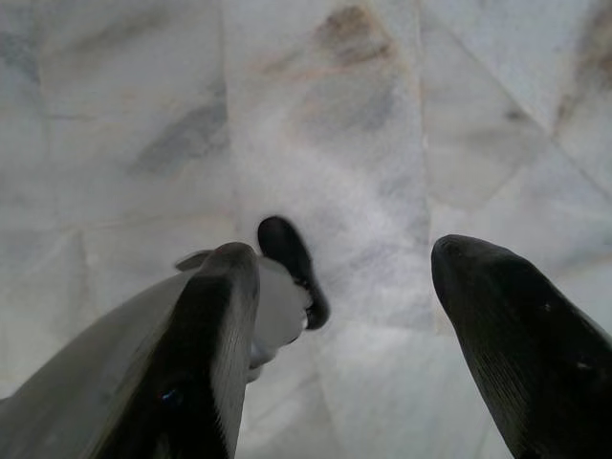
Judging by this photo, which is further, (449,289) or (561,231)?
(561,231)

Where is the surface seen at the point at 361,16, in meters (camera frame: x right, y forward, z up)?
(0.092, 0.628, 0.342)

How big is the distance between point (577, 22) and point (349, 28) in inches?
14.24

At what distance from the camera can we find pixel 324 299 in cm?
65.5

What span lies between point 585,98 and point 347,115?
384 millimetres

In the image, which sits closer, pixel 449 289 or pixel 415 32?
pixel 449 289

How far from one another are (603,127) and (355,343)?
53.8 cm

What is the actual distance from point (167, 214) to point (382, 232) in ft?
1.211

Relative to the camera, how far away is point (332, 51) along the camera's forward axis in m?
0.633

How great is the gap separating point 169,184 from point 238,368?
0.633 metres

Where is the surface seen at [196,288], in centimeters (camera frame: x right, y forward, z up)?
(-2.2, 7.9, -1.3)

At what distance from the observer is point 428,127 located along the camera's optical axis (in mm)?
634

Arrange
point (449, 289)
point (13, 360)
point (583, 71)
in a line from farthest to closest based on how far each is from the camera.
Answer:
point (13, 360), point (583, 71), point (449, 289)

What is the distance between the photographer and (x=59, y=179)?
674mm

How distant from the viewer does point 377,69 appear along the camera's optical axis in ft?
2.072

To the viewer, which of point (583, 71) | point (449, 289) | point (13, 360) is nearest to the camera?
point (449, 289)

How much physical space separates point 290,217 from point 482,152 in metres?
0.336

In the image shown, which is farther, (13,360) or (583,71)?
(13,360)

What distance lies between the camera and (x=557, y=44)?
2.021 ft

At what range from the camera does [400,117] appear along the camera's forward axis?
635 mm

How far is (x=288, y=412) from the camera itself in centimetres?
67.3

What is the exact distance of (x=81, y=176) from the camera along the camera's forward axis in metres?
0.671

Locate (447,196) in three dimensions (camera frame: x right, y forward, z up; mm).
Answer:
(235, 640, 48)
